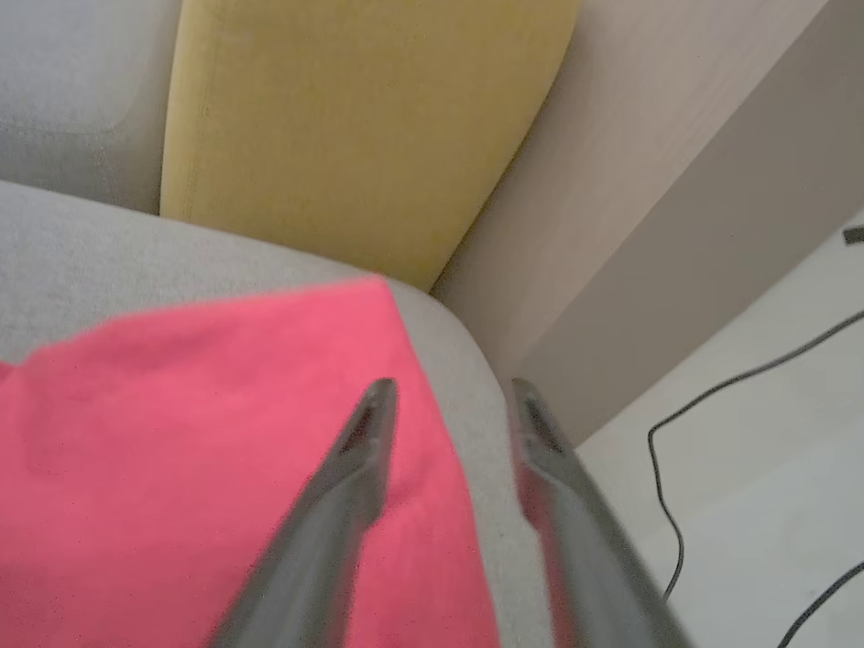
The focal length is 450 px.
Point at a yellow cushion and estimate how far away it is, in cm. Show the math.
Pixel: (357, 94)
Edges: (169, 106), (520, 140)
Span in the image = √((520 - 169)² + (140 - 106)²) = 353 px
Actual span ≈ 30.3 cm
Distance = focal length · actual span / span in the image = 450 · 30.3 / 353 = 38.6 cm
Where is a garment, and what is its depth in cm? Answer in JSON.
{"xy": [84, 475], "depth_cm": 18.1}
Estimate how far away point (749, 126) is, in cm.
31.8
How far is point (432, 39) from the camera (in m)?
0.351
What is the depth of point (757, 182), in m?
0.364
